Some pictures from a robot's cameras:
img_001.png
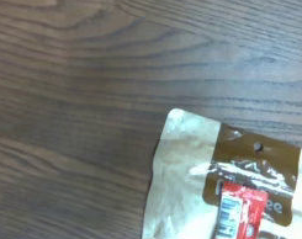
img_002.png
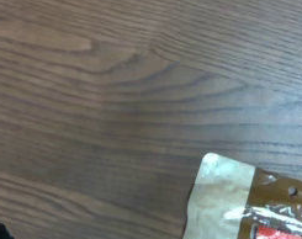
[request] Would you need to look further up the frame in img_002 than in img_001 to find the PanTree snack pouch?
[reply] No.
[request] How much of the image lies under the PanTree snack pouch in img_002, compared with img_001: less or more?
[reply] Less.
